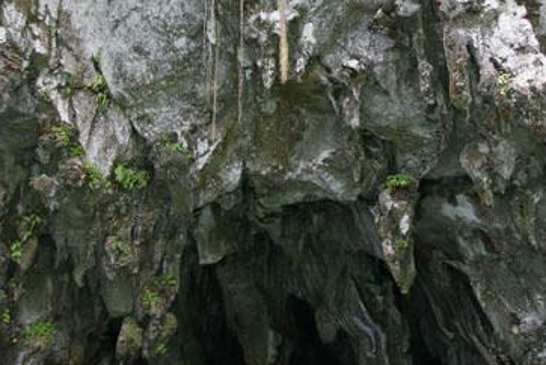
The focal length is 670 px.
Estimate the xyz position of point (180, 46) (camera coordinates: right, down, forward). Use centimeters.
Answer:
(-158, -232, 1147)

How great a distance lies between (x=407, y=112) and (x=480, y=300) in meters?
4.38

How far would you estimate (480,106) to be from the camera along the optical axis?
10280 mm

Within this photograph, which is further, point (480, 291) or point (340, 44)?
point (480, 291)

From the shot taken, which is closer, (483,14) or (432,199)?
(483,14)

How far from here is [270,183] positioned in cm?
1206

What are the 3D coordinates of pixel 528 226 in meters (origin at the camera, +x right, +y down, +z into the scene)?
(4.48, 0.78, 11.68)

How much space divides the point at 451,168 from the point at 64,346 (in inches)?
315

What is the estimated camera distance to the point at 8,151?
1088 centimetres

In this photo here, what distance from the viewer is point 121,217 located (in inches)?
466

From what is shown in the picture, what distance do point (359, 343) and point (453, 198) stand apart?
4798mm

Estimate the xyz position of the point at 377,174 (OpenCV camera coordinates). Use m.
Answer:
(1.88, -0.14, 11.97)

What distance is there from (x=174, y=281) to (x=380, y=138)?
15.6ft

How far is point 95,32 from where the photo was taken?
11.2 metres

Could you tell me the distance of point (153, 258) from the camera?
12498 mm

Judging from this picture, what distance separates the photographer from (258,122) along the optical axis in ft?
38.4

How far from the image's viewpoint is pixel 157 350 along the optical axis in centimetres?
1304

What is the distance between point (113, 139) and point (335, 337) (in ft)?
27.2

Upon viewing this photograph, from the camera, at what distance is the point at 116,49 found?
11.4 m

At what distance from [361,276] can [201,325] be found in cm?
476
